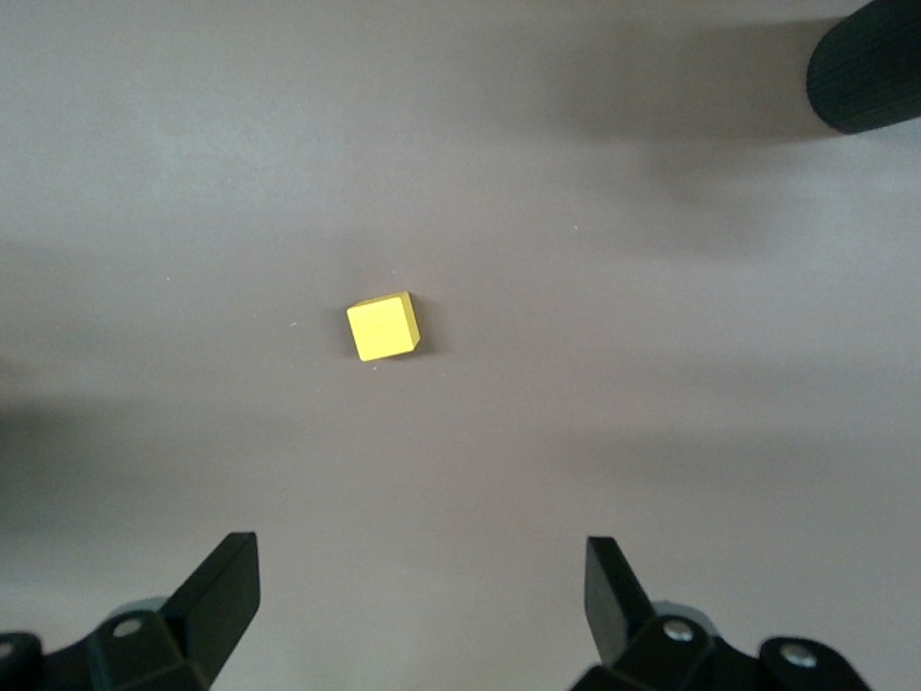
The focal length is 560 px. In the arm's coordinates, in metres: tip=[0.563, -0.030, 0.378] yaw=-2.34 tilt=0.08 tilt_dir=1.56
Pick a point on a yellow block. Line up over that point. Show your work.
Yellow block: pixel (384, 330)
Spot straight below the gripper: (472, 342)
Offset right in the image ≈ -0.075 m
Offset up in the image ≈ 0.018 m
Image right, in the arm's axes = (cos(yaw), sin(yaw)) = (cos(-2.34), sin(-2.34)) = (-0.696, -0.718)
Image up, in the arm's axes = (-sin(yaw), cos(yaw)) = (0.718, -0.696)
Move = offset right * image right + offset up * image up = -0.075 * (-0.696, -0.718) + 0.018 * (0.718, -0.696) = (0.065, 0.041) m
Target = tip + move = (0.563, -0.030) + (0.065, 0.041) = (0.628, 0.011) m
Distance to move = sqrt(0.065^2 + 0.041^2) = 0.077 m
Lined up before the move (within 0.02 m)? 0.077 >= 0.02, so no
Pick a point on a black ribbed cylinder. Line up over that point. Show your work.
Black ribbed cylinder: pixel (865, 65)
Spot straight below the gripper: (472, 342)
Offset right in the image ≈ 0.280 m
Offset up in the image ≈ 0.213 m
Image right, in the arm's axes = (cos(yaw), sin(yaw)) = (cos(-2.34), sin(-2.34)) = (-0.696, -0.718)
Image up, in the arm's axes = (-sin(yaw), cos(yaw)) = (0.718, -0.696)
Move = offset right * image right + offset up * image up = 0.280 * (-0.696, -0.718) + 0.213 * (0.718, -0.696) = (-0.042, -0.349) m
Target = tip + move = (0.563, -0.030) + (-0.042, -0.349) = (0.521, -0.379) m
Distance to move = sqrt((-0.042)^2 + (-0.349)^2) = 0.352 m
Lined up before the move (within 0.02 m)? 0.352 >= 0.02, so no
